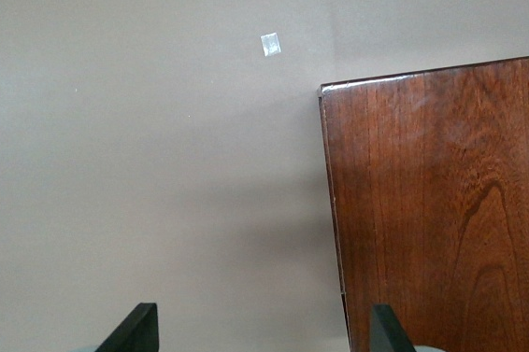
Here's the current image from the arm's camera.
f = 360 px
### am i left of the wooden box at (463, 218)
yep

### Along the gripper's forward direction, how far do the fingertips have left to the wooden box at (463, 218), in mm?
197 millimeters

